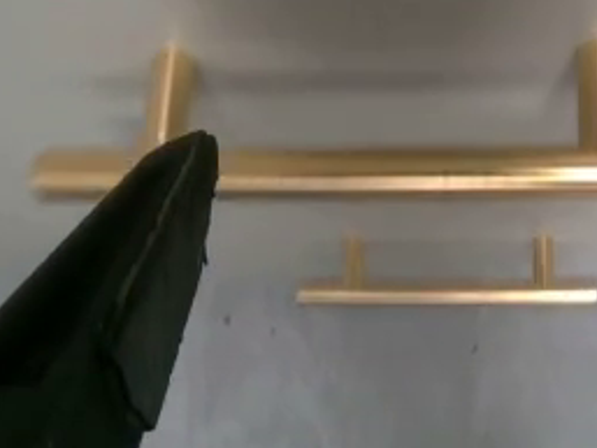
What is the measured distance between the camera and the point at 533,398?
0.54 m

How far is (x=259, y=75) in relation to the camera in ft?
0.61

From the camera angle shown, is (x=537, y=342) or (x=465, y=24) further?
(x=537, y=342)

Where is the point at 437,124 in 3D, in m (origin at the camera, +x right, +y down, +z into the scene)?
(0.039, -0.028, 0.205)

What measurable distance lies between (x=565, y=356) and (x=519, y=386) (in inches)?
1.61

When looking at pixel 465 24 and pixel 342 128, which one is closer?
pixel 465 24

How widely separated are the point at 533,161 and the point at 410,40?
0.04 metres

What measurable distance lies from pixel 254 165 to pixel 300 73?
2.7cm

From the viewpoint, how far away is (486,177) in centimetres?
15.8

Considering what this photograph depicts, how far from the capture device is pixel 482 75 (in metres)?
0.17

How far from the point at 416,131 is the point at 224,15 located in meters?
0.07

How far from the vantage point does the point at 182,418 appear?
599 mm

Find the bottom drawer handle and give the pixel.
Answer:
[447,293]

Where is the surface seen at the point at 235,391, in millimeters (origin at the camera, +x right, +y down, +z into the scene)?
(-43, 124, 595)

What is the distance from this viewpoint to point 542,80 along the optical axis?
173 mm

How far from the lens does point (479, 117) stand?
19.9 centimetres

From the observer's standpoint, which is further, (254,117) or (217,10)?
(254,117)

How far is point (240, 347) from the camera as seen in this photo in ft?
1.97
